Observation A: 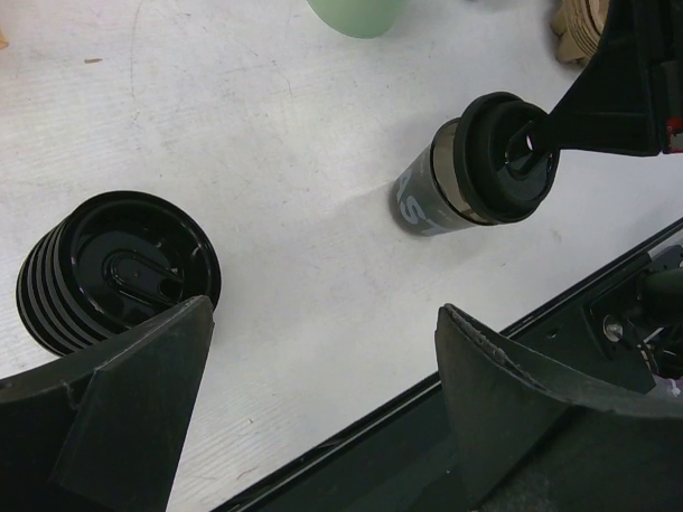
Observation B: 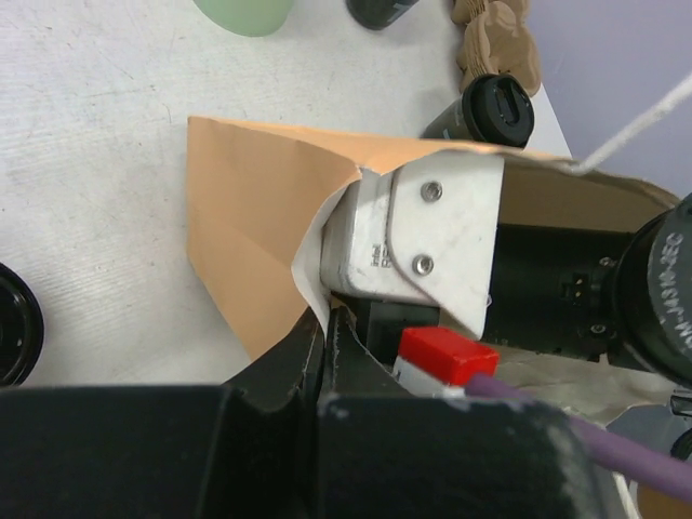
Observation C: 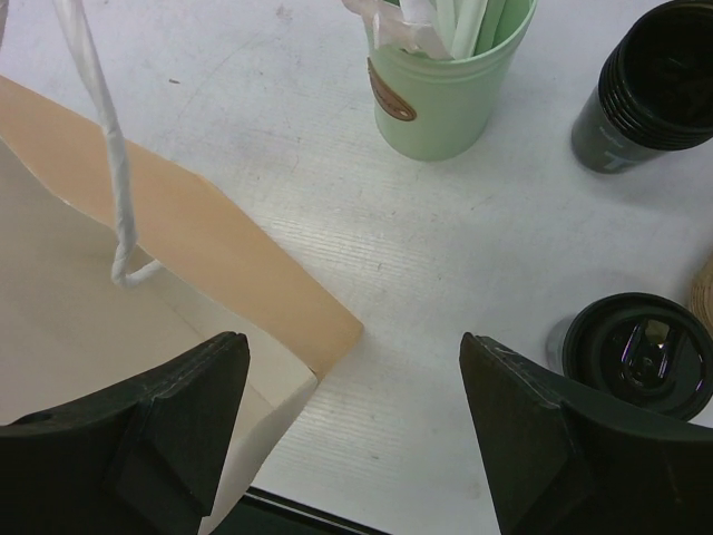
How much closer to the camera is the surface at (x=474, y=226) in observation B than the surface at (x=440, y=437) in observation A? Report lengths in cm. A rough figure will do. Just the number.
27
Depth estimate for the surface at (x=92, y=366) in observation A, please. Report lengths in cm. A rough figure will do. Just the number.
9
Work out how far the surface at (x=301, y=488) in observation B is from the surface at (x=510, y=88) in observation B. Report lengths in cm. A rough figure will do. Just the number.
45
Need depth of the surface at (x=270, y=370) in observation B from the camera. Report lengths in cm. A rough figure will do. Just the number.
9
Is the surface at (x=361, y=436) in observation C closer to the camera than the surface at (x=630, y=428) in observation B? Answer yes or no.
Yes.
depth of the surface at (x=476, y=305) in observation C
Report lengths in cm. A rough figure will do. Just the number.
39
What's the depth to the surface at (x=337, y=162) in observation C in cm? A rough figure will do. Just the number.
41
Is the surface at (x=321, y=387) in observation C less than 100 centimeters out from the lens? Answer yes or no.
Yes.
